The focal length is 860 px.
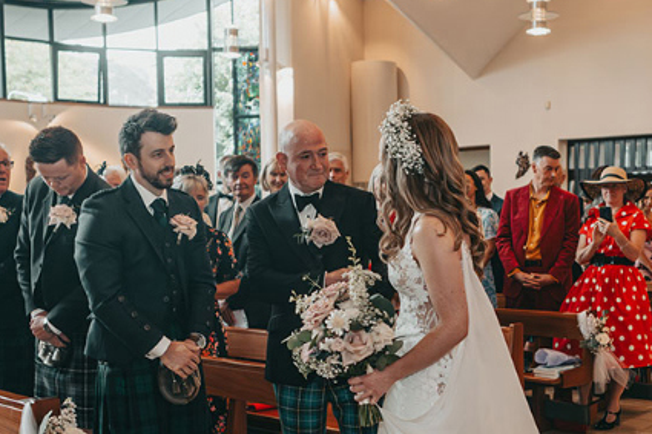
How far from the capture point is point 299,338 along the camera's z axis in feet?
8.04

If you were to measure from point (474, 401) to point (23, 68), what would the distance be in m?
14.3

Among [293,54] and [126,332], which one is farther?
[293,54]

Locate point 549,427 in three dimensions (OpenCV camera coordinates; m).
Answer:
(1.41, 1.33, 5.31)

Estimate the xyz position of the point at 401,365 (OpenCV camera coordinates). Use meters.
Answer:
(0.21, 0.42, 2.42)

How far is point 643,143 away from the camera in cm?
1338

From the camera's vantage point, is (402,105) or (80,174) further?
(80,174)

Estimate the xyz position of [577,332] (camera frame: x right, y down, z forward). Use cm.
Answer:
(149, 68, 499)

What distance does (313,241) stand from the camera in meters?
2.88

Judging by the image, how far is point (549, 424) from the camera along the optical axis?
210 inches

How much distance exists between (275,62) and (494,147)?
4.00 metres

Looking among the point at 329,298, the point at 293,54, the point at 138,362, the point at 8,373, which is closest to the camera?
the point at 329,298

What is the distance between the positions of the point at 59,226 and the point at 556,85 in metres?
12.0

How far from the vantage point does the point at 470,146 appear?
49.6 ft

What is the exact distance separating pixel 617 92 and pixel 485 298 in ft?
38.8

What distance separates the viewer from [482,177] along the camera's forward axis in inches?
270

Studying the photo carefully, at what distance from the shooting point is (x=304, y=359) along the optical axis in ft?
8.03

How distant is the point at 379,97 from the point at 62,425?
13.2 metres

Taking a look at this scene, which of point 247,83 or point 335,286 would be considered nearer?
point 335,286

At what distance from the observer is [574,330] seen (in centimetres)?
500

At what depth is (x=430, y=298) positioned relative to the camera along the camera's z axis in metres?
2.46

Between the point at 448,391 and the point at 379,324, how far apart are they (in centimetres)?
27

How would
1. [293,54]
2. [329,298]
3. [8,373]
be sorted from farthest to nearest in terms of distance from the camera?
[293,54]
[8,373]
[329,298]
